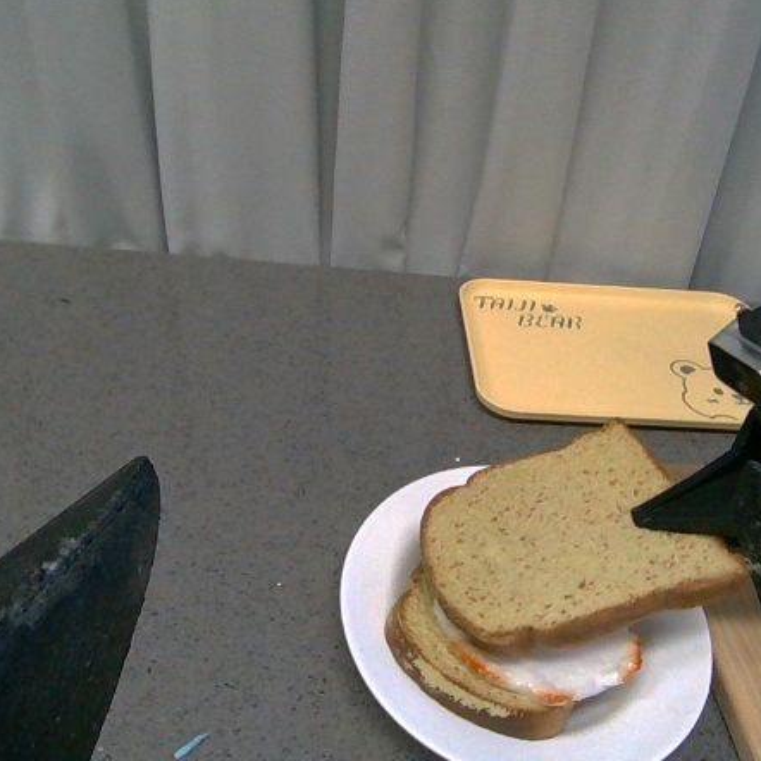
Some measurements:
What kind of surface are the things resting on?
A grey speckled tabletop

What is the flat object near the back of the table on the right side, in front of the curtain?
A yellow tray with a bear drawing

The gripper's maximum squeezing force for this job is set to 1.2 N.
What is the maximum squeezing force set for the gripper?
The maximum squeezing force is set to 1.2 N.

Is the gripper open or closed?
Open

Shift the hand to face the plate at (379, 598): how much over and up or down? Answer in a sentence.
Correction is 0.008 m to the left and 0.232 m down.

